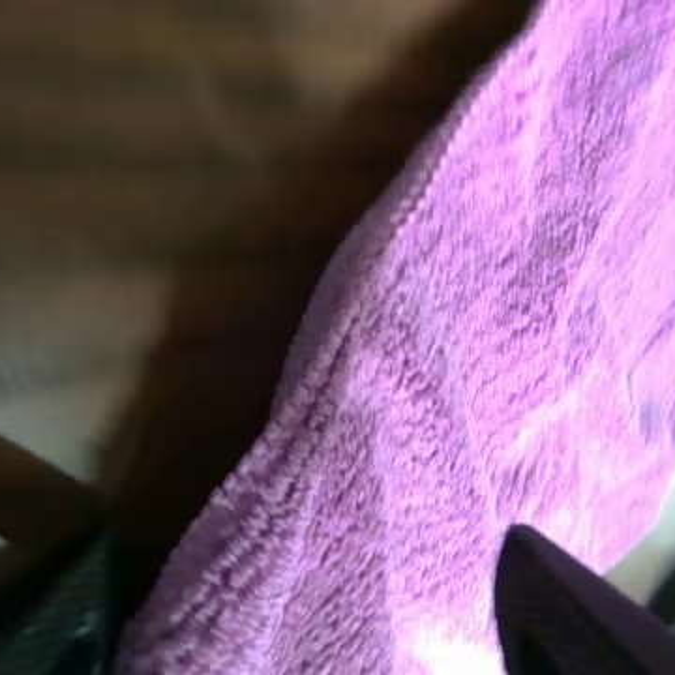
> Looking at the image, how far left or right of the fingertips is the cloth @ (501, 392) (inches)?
1.9 in right
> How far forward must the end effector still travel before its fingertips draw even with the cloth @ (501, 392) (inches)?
~2.3 in
